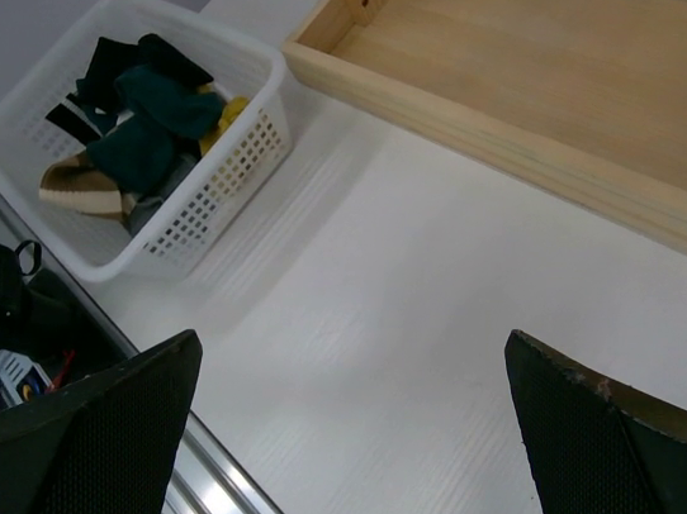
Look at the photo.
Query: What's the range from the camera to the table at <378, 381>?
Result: 39.4 cm
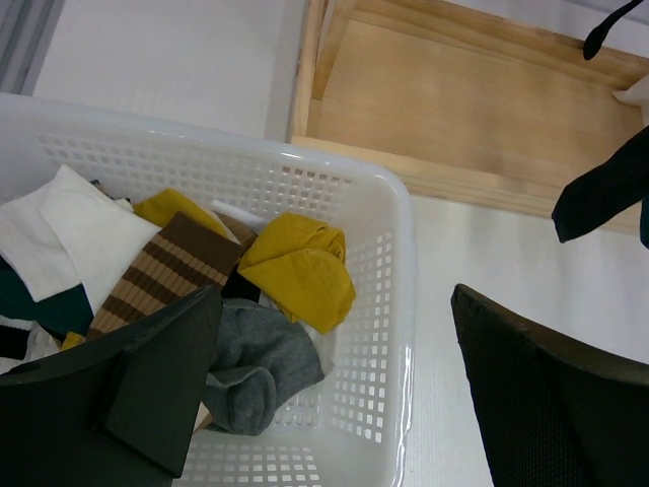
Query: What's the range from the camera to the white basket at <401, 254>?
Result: 31.2 cm
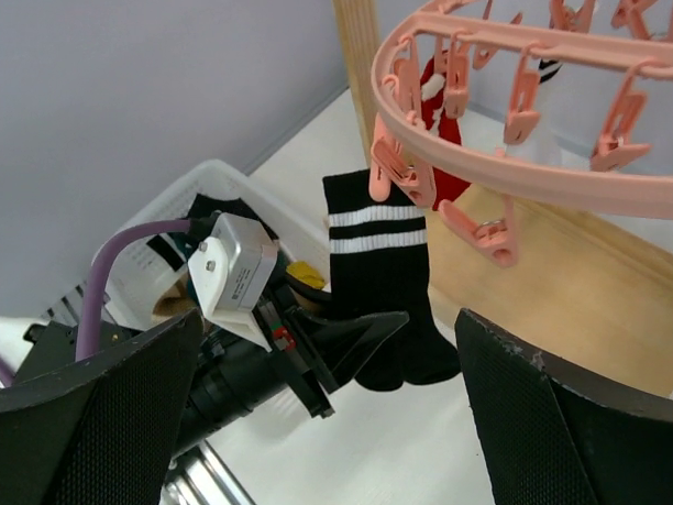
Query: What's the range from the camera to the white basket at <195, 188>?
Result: 71.6 cm
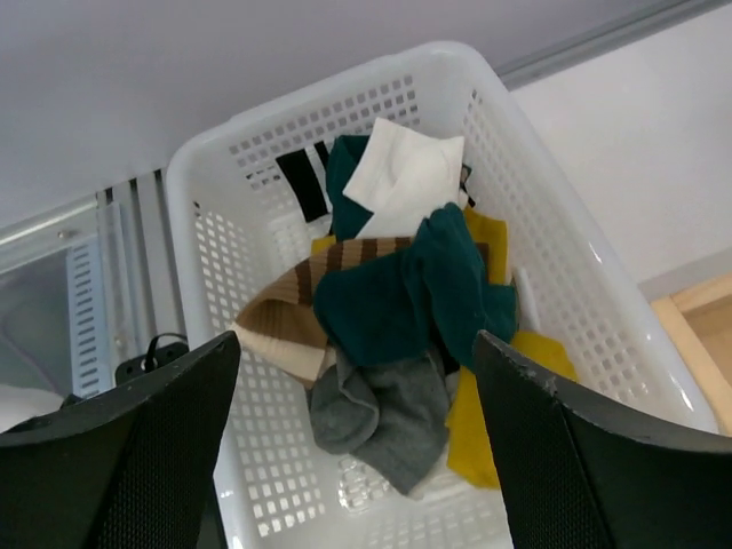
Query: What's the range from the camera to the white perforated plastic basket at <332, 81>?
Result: 35.7 cm
